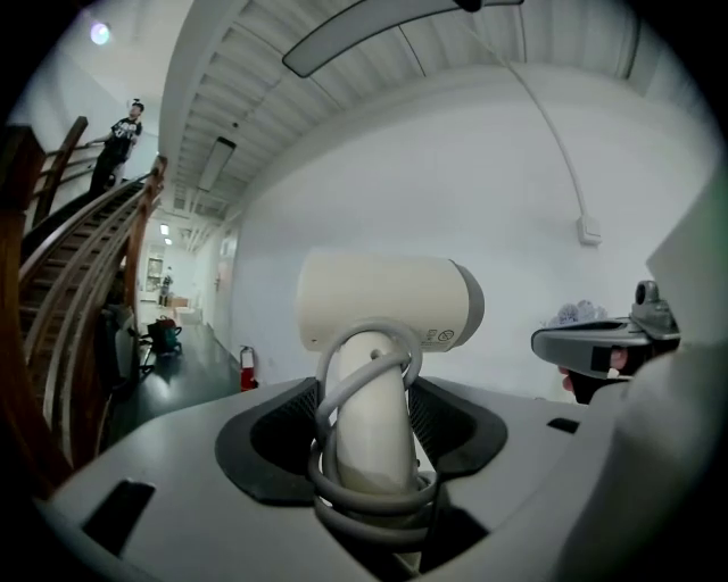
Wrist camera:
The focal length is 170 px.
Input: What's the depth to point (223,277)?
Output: about 2.26 m
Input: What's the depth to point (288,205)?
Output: about 1.29 m
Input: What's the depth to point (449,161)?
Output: about 0.61 m
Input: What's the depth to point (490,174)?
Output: about 0.51 m
